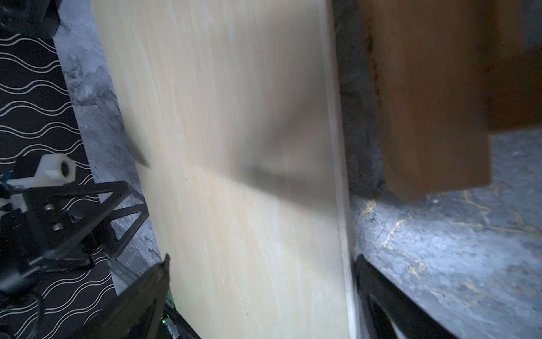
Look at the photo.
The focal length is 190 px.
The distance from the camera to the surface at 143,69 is 185 millimeters.
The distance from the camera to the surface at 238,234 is 148 millimeters.
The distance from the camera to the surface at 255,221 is 135 millimeters.
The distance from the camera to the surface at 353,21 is 110 millimeters.
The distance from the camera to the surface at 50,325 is 422 millimeters.
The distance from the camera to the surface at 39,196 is 176 millimeters.
